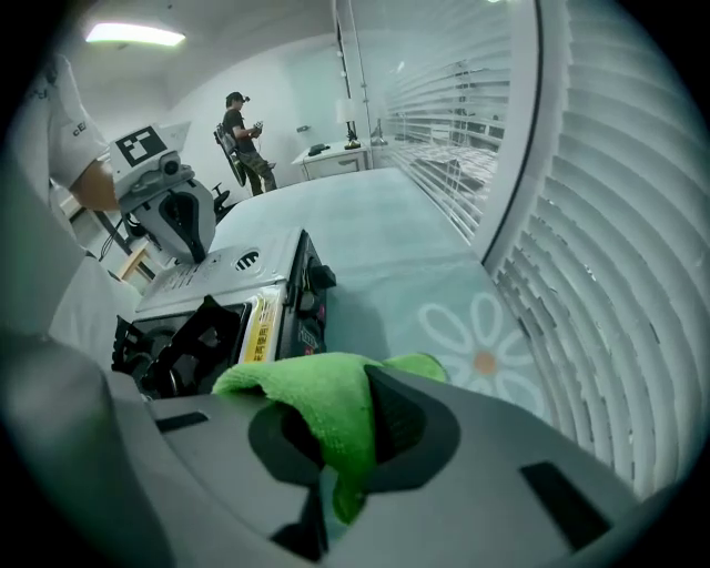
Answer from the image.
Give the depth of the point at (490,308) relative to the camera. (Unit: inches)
6.2

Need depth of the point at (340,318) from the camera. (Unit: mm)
178

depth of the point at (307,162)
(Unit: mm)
1123

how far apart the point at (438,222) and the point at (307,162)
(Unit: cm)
133.1

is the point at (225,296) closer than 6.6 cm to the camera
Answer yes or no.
no

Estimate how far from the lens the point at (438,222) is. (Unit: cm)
26.4

